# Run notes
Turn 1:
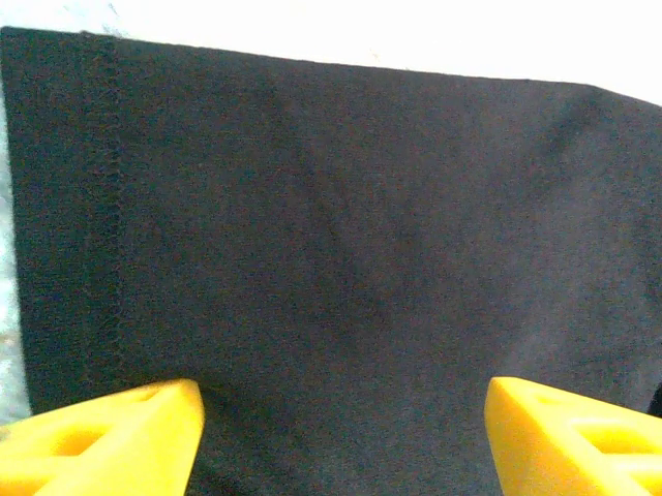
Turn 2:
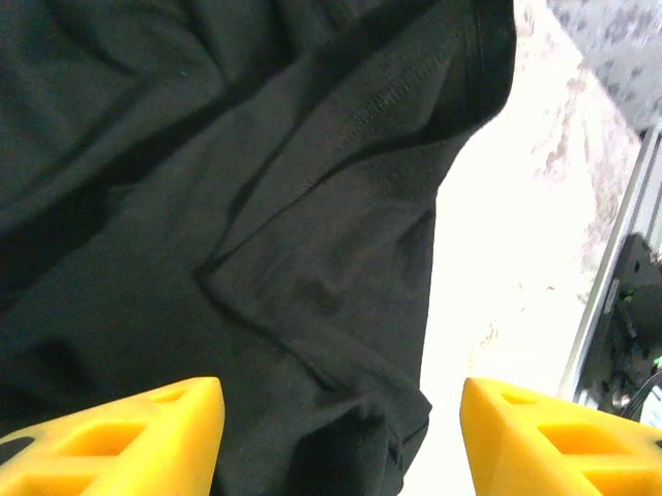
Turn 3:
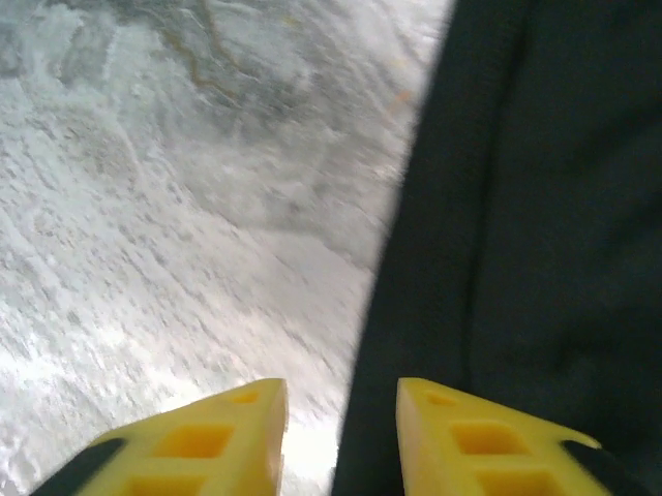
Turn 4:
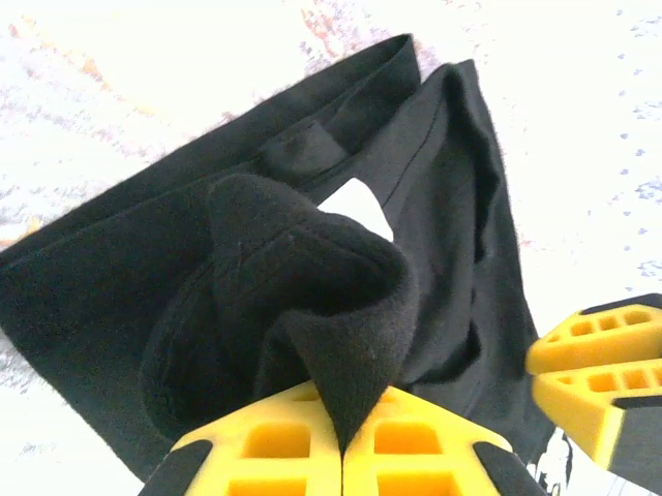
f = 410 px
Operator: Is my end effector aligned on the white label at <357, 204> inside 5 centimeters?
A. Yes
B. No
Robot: A.
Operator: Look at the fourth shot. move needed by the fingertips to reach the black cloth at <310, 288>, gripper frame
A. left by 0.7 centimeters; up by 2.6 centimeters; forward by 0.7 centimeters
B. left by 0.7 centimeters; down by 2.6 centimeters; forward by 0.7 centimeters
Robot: A.
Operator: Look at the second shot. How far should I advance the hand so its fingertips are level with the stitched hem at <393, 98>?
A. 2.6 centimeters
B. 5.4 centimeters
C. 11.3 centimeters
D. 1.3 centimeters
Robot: C.
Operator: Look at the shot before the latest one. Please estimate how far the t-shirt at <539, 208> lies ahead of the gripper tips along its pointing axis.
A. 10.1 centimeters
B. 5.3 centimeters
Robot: B.
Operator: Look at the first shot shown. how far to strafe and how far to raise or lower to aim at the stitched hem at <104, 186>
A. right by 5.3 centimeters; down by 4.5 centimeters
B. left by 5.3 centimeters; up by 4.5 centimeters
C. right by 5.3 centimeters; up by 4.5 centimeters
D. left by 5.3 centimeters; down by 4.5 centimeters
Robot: B.
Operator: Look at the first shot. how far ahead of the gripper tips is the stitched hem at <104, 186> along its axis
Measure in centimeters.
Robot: 1.8 centimeters
